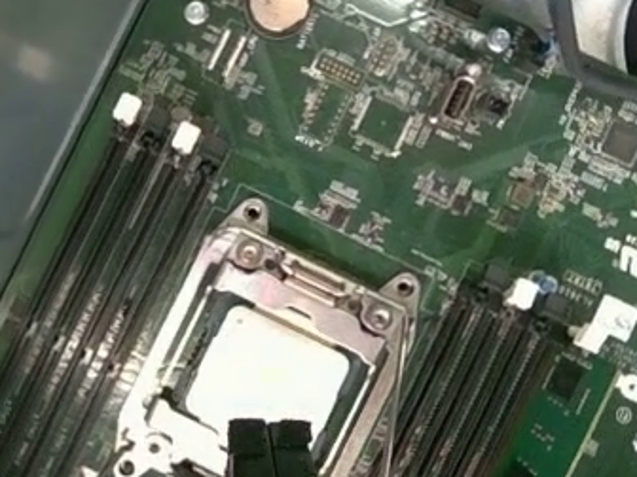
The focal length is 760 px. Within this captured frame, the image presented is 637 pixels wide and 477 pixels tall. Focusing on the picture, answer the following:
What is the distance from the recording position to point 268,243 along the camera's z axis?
246 mm

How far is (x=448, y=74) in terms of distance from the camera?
9.95 inches

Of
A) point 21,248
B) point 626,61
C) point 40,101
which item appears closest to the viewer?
point 40,101

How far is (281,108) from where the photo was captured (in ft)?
0.814

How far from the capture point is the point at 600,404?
22.8 cm

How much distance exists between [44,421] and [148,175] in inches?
3.46

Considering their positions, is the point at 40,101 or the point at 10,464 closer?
the point at 40,101

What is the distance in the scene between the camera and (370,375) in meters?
0.252

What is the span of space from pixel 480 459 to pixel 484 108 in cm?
11.3

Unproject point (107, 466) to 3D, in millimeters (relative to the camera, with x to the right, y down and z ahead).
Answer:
(-70, 75, 249)

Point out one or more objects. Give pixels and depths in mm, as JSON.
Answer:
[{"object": "cover", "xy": [313, 294], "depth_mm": 247}]

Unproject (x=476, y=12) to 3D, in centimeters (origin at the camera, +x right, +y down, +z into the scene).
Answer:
(5.1, -7.4, 24.8)

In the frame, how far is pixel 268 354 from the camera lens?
0.800 ft

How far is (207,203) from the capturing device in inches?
9.73

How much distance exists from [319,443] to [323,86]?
0.117m

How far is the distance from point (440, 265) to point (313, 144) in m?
0.058

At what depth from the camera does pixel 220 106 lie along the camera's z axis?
24.6 centimetres

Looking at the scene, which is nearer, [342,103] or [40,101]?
[40,101]
